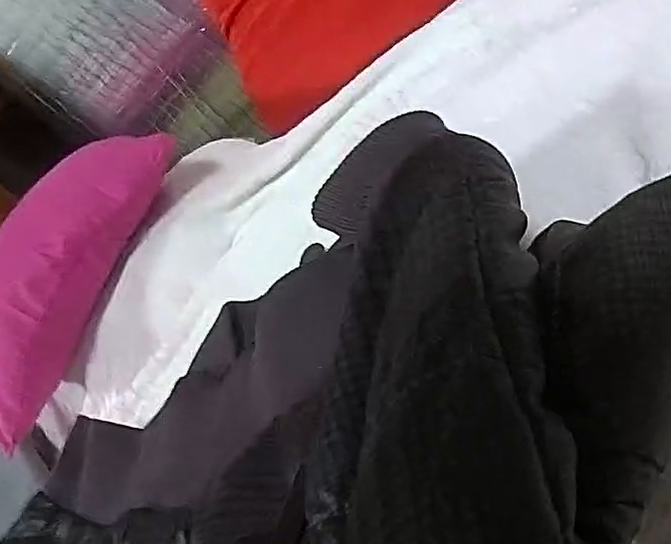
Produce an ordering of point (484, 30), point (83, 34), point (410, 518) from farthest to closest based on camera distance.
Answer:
point (83, 34) → point (484, 30) → point (410, 518)

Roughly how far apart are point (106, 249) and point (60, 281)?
6.3 cm

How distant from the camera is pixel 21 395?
2.034ft

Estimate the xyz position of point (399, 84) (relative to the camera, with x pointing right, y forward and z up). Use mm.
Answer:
(54, 528, 168)

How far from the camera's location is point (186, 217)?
26.09 inches

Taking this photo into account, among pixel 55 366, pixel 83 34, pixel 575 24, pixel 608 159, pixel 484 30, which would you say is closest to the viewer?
pixel 608 159

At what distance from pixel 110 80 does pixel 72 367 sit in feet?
1.82

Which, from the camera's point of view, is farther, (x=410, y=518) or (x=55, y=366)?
(x=55, y=366)

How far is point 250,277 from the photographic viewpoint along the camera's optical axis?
1.728 ft

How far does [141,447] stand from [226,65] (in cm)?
78.7

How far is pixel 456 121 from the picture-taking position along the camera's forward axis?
399 millimetres

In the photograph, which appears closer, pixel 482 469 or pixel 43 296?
pixel 482 469

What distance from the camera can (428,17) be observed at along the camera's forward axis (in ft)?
2.13

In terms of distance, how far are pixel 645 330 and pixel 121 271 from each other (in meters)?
0.65

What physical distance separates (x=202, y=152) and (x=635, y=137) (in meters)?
0.59

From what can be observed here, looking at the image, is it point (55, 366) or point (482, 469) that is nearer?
point (482, 469)

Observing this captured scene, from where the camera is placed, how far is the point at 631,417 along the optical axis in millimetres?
103

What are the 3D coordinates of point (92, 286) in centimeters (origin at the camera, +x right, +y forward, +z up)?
(-27.6, 65.6, -1.3)

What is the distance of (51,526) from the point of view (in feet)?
1.34

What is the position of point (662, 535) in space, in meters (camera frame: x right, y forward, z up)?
(0.096, 0.151, -0.078)

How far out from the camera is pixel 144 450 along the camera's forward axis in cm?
36.9

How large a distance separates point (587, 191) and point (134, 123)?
990mm

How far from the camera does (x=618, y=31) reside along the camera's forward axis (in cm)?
31.7
